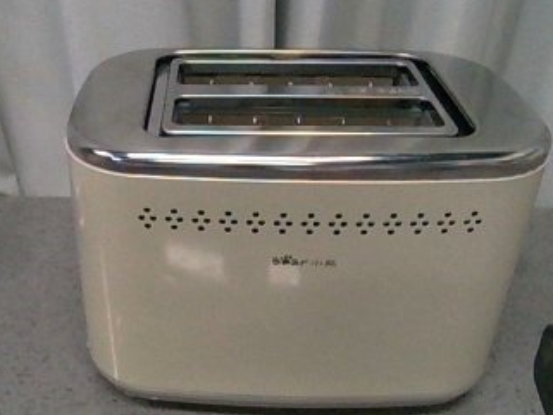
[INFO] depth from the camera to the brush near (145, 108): Brush not visible
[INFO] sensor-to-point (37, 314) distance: 47.8cm
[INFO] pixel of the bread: Not in view
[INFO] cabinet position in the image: No cabinet in view
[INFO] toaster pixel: (304, 266)
